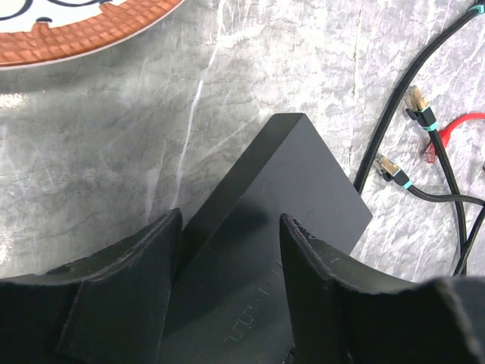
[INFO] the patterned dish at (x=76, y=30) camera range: 8.9 centimeters
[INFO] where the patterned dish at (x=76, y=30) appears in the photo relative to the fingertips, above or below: Above
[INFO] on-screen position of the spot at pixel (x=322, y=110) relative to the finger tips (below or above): Above
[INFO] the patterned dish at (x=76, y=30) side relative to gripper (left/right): Left
